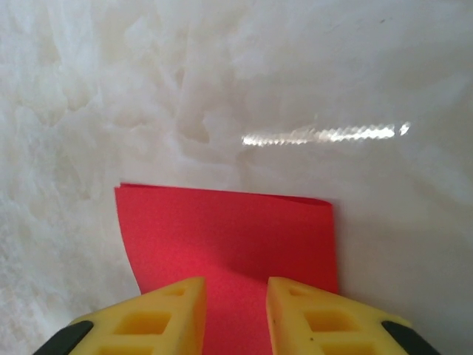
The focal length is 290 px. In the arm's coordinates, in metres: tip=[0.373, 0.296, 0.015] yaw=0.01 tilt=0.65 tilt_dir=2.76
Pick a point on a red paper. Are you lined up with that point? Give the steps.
Red paper: at (237, 239)
Where the gripper would land if lowered vertically: (247, 283)
Gap right in the image ≈ -0.003 m
Gap up in the image ≈ 0.015 m
Image right, in the arm's axes = (cos(yaw), sin(yaw)) = (cos(0.01), sin(0.01)) = (1.000, 0.010)
Image up, in the arm's axes = (-sin(yaw), cos(yaw)) = (-0.010, 1.000)
Move = gap right · image right + gap up · image up = -0.003 · (1.000, 0.010) + 0.015 · (-0.010, 1.000) = (-0.003, 0.015) m
Target = tip + move = (0.373, 0.296) + (-0.003, 0.015) = (0.370, 0.311) m
Length of the move = √((-0.003)² + 0.015²) = 0.015 m
Lined up (within 0.02 m)? 0.015 < 0.02, so yes
